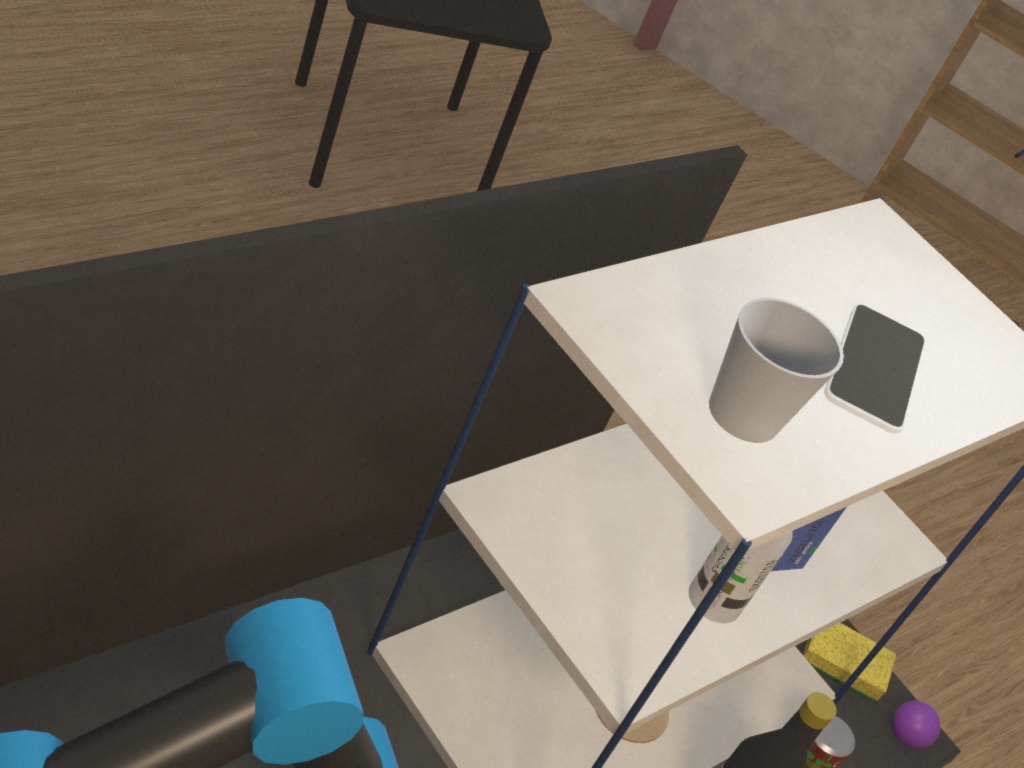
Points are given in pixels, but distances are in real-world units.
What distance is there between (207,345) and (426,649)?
0.418m

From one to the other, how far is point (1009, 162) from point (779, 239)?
2.092m

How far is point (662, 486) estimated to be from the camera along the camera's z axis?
1.555 metres

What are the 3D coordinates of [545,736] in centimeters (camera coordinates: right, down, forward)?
(3.7, 38.6, 161.8)

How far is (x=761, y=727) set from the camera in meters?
1.722

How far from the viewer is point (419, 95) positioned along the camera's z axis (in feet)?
11.914

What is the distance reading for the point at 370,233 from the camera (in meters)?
1.561

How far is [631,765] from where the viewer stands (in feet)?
5.337

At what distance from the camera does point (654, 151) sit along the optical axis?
379.0 centimetres

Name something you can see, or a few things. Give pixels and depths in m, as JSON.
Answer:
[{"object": "cup", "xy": [763, 386], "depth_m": 1.173}, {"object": "phone", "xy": [877, 369], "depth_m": 1.340}]

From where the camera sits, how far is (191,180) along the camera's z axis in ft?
10.267

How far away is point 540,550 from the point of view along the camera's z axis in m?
1.438

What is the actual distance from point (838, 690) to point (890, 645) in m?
1.083

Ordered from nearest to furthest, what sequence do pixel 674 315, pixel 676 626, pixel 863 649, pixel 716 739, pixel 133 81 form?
pixel 674 315, pixel 676 626, pixel 716 739, pixel 863 649, pixel 133 81

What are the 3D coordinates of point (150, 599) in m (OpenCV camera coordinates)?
(-0.451, 0.269, 1.841)

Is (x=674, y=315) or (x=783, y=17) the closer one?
(x=674, y=315)

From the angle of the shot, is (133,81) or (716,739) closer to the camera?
(716,739)

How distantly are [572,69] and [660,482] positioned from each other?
2573 millimetres
